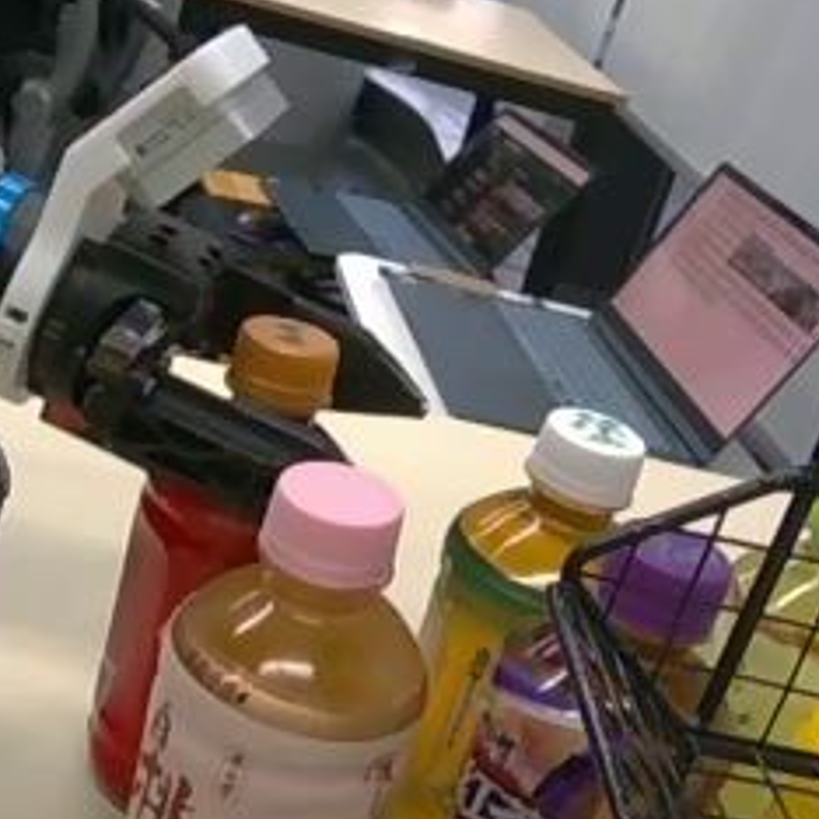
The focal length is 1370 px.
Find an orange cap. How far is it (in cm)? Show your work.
Position in the image: (281, 358)
Edges: (235, 349), (335, 383)
Apparent size = √((335 − 235)² + (383 − 349)²) = 106 px
Actual size ≈ 2.9 cm
Distance = focal length × actual size ÷ apparent size = 1370 × 2.9 ÷ 106 = 37.5 cm
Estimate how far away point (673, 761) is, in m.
0.249
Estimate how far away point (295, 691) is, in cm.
30.4
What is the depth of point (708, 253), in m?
1.305
